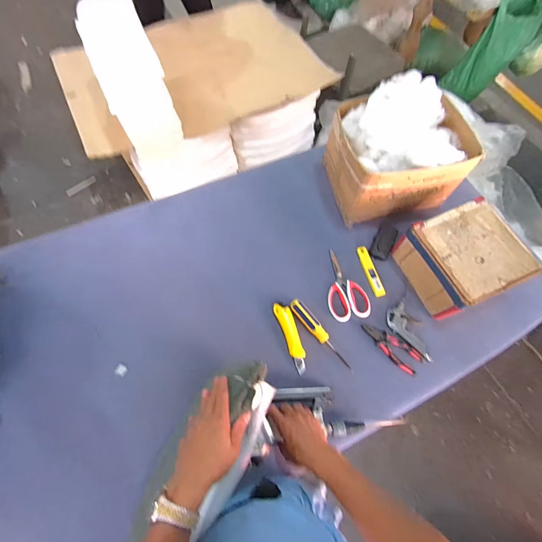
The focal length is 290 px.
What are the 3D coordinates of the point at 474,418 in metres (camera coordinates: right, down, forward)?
(0.908, 0.661, 1.306)

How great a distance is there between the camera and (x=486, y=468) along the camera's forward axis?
4.013 feet

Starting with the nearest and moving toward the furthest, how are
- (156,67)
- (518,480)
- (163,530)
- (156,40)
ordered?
(163,530) < (156,67) < (518,480) < (156,40)

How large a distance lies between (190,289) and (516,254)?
2.563 feet

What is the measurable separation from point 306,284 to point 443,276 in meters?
0.31

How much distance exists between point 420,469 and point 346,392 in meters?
0.92

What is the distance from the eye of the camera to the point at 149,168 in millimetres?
1339

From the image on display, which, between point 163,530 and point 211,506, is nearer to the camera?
point 163,530

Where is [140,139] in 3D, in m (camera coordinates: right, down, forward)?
(-0.551, -0.554, 1.234)

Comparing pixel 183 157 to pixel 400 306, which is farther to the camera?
pixel 183 157

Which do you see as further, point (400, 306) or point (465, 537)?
point (465, 537)

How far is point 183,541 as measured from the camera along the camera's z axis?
334mm

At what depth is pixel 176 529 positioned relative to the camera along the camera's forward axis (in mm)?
337

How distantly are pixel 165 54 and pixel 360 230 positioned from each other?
1.45 m

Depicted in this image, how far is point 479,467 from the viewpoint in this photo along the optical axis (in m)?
1.23

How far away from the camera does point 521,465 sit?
1212 millimetres

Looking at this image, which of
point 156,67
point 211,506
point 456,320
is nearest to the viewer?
point 211,506

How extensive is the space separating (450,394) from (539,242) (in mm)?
869

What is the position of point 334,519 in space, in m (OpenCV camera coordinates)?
(0.104, 0.410, 0.482)

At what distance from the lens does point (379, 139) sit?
0.71m

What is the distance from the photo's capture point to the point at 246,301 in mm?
746

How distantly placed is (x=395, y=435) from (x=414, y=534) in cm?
98.8

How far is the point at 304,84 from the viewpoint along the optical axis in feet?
4.56
